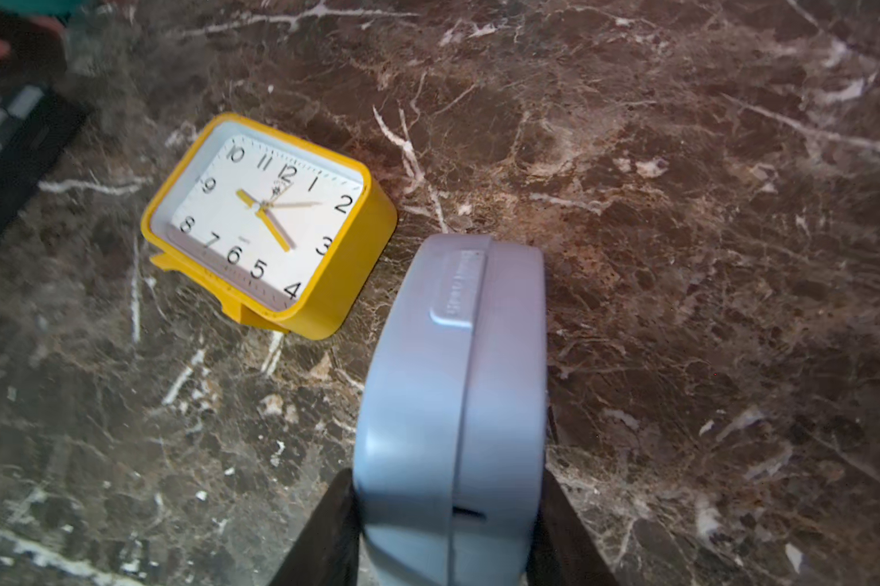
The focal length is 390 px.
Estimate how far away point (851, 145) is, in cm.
20.2
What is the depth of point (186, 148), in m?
0.330
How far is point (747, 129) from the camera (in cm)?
21.8
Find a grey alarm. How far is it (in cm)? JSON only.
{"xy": [446, 419], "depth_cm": 7.4}
